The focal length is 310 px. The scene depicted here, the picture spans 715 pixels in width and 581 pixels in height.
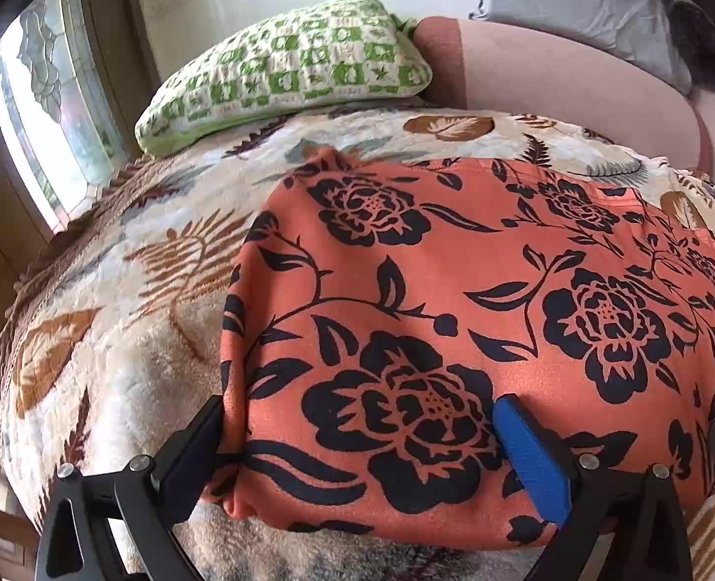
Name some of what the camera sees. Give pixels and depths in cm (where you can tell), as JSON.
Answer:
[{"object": "cream leaf-patterned blanket", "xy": [115, 307], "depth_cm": 18.5}, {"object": "pink cushion", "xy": [560, 79]}, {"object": "stained-glass window", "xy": [41, 109]}]

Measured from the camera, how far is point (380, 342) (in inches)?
4.54

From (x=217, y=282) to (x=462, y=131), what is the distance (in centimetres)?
35.9

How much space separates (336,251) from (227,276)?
79mm

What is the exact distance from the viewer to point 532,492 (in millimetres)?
63

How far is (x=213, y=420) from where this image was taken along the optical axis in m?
0.086

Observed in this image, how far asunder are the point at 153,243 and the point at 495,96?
1.937 feet

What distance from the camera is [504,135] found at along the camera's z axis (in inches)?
13.57

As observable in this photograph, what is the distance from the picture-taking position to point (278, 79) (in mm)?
371

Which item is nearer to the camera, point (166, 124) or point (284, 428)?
point (284, 428)

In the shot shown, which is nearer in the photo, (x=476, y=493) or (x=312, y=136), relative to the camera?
(x=476, y=493)

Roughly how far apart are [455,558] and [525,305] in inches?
4.34

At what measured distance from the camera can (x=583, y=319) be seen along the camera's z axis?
0.355ft

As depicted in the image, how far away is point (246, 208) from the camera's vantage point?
0.253 m

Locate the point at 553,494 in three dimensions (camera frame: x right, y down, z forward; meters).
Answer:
(0.052, 0.053, 0.054)

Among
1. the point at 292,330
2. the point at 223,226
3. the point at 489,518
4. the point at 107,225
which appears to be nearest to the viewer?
the point at 489,518

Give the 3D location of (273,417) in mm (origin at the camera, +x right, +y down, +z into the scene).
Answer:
(-28, 41, 90)

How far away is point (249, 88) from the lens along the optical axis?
1.223 feet
